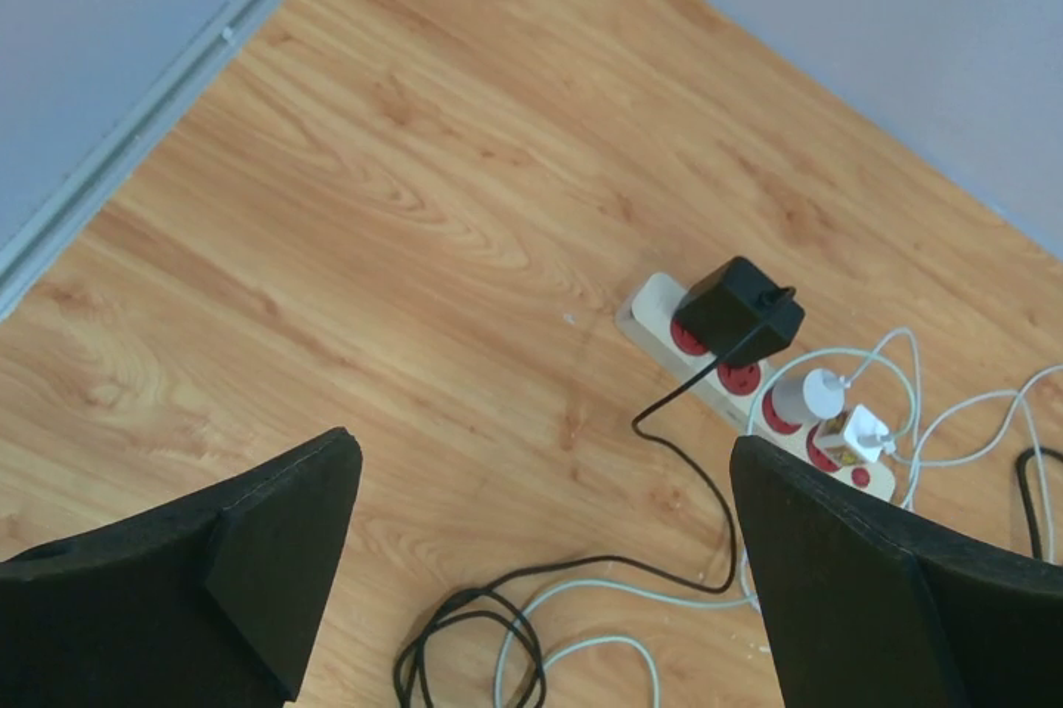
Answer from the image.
**I'm wondering whether the black adapter plug is less wide than 1 inch.
(1) Yes
(2) No**
2

